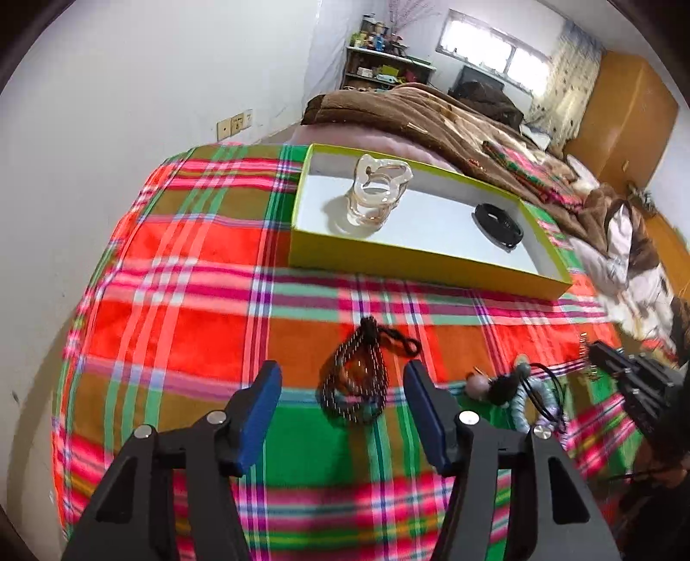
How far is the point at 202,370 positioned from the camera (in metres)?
0.126

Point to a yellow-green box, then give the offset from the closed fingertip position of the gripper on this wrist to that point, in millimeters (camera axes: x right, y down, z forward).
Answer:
[414, 261], offset (51, -59, 45)

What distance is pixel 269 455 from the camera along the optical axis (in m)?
0.111

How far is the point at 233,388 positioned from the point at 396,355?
0.096 meters

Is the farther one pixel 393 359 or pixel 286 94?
pixel 286 94

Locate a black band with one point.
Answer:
(498, 225)

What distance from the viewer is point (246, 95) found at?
34.73 inches

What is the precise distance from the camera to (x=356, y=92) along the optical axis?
0.450 metres

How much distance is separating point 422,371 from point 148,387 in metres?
0.139

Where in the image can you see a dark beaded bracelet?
(356,380)

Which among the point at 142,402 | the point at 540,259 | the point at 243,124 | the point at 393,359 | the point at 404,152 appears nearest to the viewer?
the point at 142,402

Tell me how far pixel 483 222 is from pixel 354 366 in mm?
227

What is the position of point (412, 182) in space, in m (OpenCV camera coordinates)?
(0.082, -0.132, 0.278)

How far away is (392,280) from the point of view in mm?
190

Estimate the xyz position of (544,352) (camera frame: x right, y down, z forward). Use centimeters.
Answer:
(17.8, 4.8, 17.8)

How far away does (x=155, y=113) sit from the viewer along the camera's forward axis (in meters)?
0.526

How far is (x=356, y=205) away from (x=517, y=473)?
200mm

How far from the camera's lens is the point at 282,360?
142 millimetres

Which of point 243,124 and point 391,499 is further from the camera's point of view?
point 243,124

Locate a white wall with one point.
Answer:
[108,108]

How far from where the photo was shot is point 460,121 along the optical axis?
699 mm
